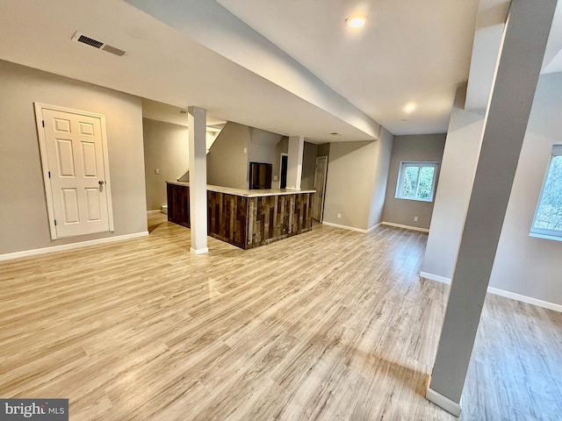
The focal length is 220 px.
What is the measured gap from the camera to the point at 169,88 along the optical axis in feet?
8.60

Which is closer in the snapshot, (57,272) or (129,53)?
(129,53)

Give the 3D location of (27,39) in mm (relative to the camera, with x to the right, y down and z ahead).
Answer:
(-2034, -1371, 1775)

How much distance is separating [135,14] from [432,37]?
7.48ft

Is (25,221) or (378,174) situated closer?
(25,221)

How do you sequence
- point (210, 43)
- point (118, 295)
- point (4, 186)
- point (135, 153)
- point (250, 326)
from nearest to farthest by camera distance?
point (210, 43) < point (250, 326) < point (118, 295) < point (4, 186) < point (135, 153)

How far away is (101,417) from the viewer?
1.25 m

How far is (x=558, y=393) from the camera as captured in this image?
62.1 inches

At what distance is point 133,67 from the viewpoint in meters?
2.13

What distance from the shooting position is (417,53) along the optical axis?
2133 millimetres

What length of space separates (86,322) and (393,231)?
6.31m

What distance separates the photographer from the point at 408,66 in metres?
2.38

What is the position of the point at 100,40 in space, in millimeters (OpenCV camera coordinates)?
(-1387, -1306, 1700)

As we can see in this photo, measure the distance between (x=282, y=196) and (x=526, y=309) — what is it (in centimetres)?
380

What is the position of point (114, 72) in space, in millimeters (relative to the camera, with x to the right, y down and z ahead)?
(-1702, -1414, 2262)

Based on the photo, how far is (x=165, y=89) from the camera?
8.71 ft

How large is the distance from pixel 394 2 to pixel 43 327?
148 inches

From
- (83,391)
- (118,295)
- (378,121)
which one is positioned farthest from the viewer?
(378,121)

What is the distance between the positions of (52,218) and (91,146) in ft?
4.04

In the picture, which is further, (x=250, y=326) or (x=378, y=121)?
(x=378, y=121)

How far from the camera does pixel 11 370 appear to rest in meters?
1.49

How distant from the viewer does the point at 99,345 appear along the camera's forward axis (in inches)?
69.1

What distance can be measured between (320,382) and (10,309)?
289 cm
